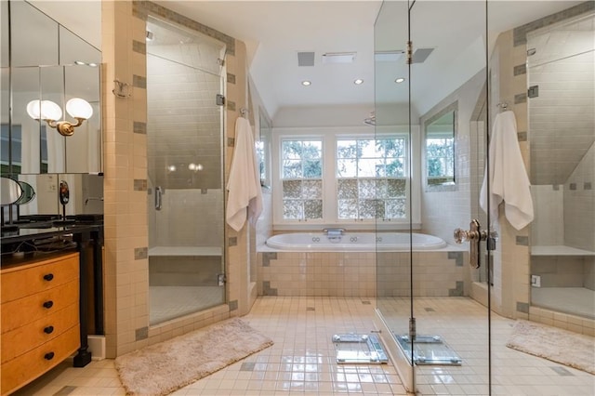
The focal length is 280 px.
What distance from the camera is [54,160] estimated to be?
2045 mm

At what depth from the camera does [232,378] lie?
66.8 inches

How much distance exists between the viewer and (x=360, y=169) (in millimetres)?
4484

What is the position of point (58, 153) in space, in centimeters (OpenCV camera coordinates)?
(-177, -33, 205)

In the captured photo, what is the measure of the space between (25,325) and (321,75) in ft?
10.8

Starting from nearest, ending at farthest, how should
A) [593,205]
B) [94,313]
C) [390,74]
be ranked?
1. [593,205]
2. [94,313]
3. [390,74]

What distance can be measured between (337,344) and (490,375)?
1058mm

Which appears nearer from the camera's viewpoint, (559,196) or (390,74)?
(559,196)

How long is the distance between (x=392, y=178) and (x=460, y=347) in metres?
2.72

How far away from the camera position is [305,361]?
1880mm

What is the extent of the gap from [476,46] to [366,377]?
1.99 meters

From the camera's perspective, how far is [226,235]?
254 cm

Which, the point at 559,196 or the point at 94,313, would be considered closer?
the point at 559,196

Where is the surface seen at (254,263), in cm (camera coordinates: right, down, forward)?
(-49, 74, 312)

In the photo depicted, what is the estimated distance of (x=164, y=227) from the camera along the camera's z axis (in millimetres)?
2607

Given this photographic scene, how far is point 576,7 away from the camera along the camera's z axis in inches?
50.9

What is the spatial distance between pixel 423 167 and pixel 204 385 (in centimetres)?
212

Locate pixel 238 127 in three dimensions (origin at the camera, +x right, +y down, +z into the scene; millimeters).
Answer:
(-542, -644, 2549)

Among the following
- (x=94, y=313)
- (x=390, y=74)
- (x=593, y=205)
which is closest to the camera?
(x=593, y=205)

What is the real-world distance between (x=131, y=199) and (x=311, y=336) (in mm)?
1730

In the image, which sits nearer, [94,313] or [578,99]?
[578,99]

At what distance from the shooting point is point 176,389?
1.59m

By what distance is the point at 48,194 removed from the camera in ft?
7.16
